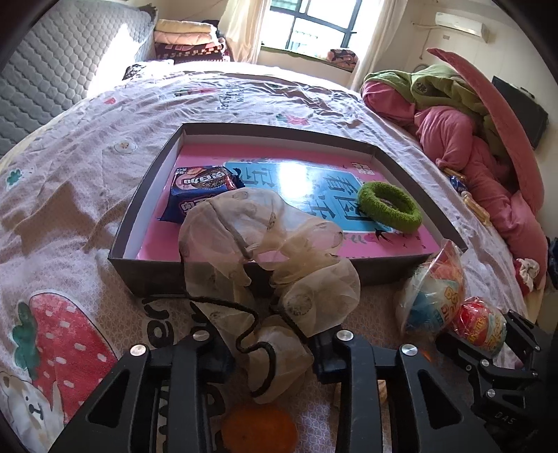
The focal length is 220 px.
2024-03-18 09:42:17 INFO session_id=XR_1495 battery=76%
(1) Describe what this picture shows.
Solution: A black gripper holds a piece of sheer beige fabric over a bed with a patterned sheet, where a dark-rimmed tray and various small items lie.
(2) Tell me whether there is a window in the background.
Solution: Yes, there is a window in the background.
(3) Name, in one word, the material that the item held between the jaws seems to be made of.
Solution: Fabric
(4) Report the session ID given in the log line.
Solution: The session ID is XR_1495.
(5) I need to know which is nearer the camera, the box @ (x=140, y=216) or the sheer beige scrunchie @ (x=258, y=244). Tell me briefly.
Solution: The sheer beige scrunchie.
